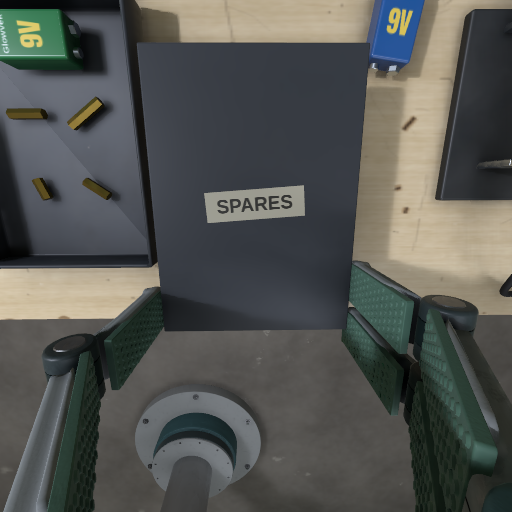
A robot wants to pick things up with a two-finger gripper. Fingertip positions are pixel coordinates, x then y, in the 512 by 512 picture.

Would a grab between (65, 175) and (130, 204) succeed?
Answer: Yes

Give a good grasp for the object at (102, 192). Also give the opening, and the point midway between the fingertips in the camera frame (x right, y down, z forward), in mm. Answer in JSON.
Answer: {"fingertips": [[91, 205], [108, 171]], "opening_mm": 29, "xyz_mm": [-116, -50, 196]}

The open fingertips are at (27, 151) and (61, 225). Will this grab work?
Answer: Yes

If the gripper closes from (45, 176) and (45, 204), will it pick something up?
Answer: No

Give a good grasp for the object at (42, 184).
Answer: [[29, 163], [60, 214]]

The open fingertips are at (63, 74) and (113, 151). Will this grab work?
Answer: No

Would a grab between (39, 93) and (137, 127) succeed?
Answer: No

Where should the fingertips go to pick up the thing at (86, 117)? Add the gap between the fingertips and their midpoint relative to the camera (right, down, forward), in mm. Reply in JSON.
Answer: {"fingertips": [[73, 95], [103, 133]], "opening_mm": 29, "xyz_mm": [-116, -98, 184]}

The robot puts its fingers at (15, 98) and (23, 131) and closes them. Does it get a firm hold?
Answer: Yes

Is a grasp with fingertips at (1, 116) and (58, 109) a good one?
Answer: Yes

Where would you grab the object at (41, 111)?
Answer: [[25, 91], [34, 137]]

